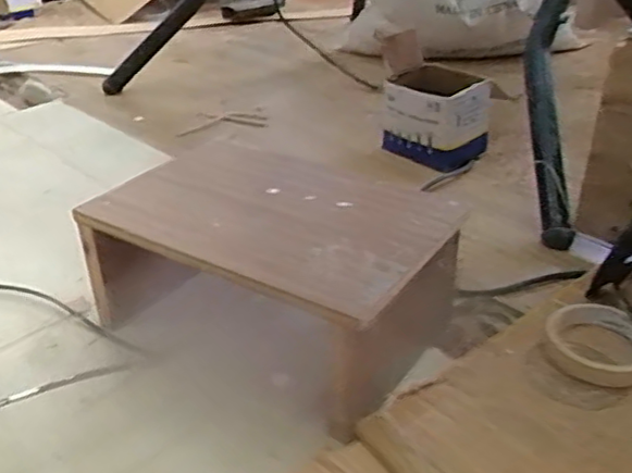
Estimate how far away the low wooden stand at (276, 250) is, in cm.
61.8
